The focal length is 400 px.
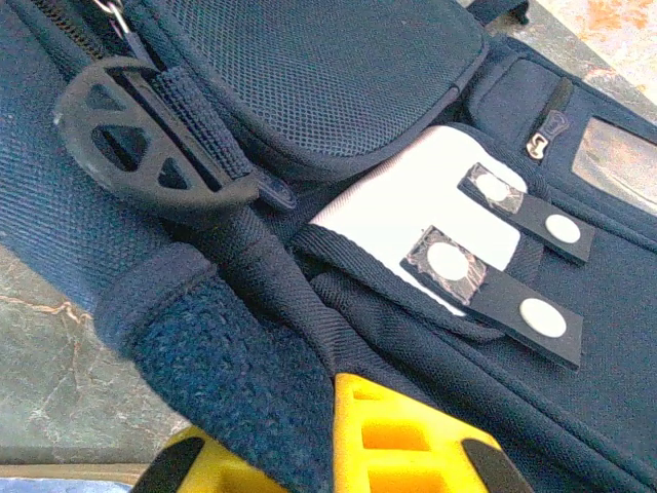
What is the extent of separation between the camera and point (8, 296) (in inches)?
8.51

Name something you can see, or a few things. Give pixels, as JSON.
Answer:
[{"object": "mesh pocket", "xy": [339, 72]}]

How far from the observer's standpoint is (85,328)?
0.22m

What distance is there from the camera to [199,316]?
0.06 meters

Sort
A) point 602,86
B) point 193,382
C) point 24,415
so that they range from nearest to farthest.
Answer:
point 193,382
point 24,415
point 602,86

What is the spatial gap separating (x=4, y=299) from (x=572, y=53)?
468mm

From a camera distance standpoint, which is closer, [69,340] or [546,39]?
[69,340]

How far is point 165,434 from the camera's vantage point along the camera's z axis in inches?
8.15

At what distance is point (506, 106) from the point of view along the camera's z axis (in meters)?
0.24

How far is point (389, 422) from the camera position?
71 millimetres

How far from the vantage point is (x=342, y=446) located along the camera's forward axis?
61 millimetres

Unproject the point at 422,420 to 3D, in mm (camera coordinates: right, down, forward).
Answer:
(16, 31, 69)

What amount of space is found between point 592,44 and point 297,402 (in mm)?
443

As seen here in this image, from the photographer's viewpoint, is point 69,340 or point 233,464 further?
point 69,340

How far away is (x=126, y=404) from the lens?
0.685 ft

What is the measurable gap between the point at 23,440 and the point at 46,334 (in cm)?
5.1

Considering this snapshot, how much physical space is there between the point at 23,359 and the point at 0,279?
0.154ft

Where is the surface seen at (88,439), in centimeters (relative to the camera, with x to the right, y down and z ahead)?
(-12.3, 9.9, 20.1)
